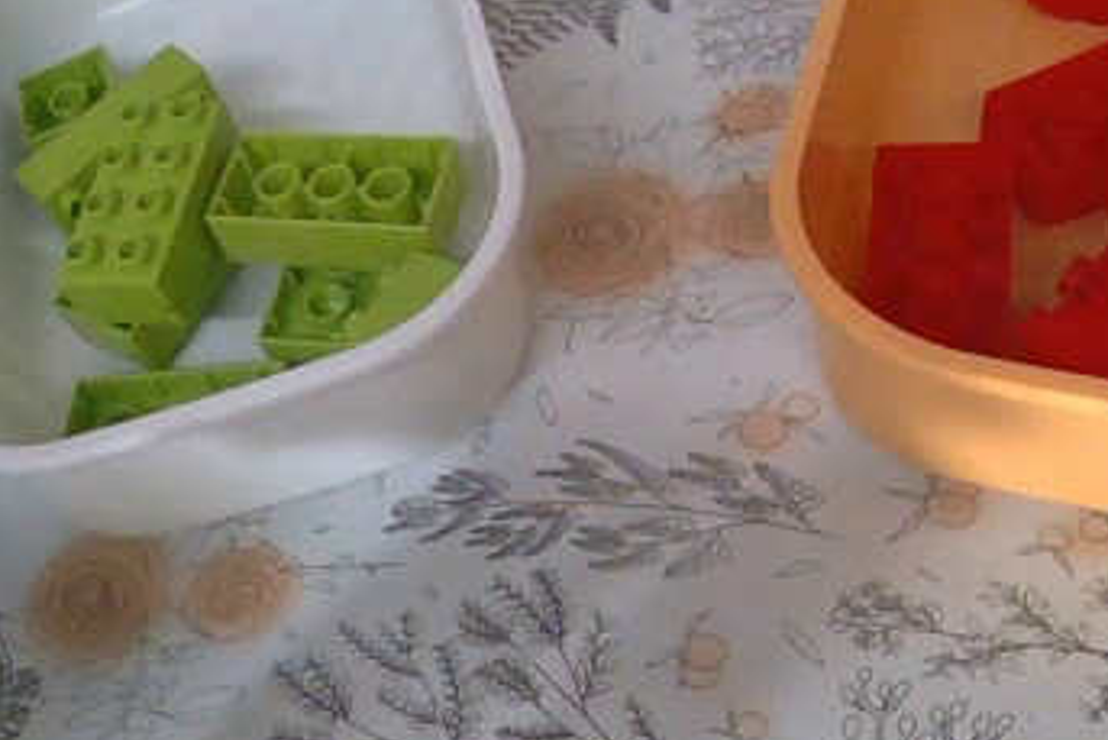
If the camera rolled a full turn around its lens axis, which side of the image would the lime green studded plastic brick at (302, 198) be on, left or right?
left

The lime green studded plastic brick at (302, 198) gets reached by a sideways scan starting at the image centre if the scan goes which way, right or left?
left

